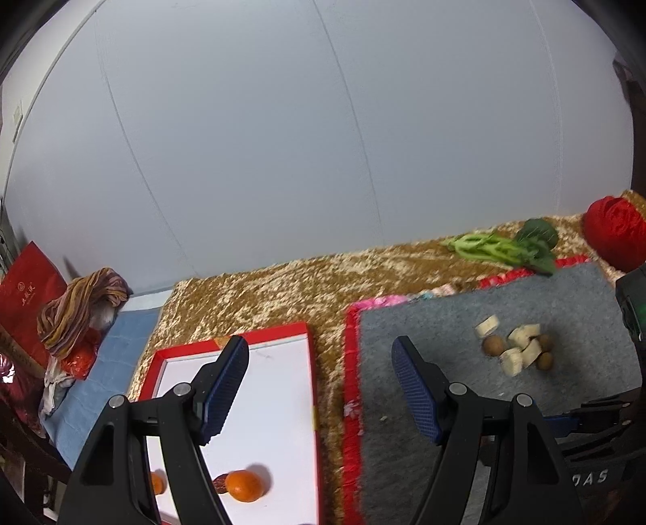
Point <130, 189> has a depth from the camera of 369 mm.
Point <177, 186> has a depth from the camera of 368 mm.
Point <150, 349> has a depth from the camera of 367 mm.
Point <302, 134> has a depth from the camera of 312 mm.
